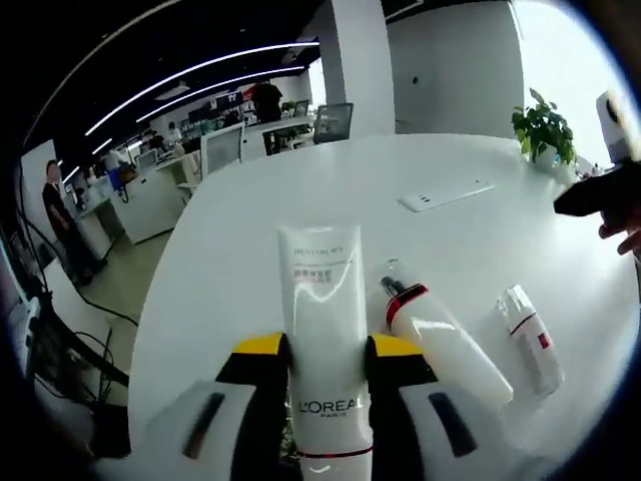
The white tube at column 323, row 331 or the table at column 230, row 241, farther from camera?
table
What's the depth to the spot at column 170, row 212? (in cm)
190.4
Depth to the spot at column 467, row 287, please. (in cm)
18.9
the spot at column 480, row 100 further from lens than the spot at column 366, row 152
(yes/no)
Yes
What is the range offset of the spot at column 270, row 73 behind the spot at column 483, row 126? (in cm)
243.6
I'd like the distance from the camera to the spot at column 400, row 352. (in cm)
8.4
What's the spatial distance between the table at column 230, row 241 and the white tube at column 323, row 331? (in cm)
27.0
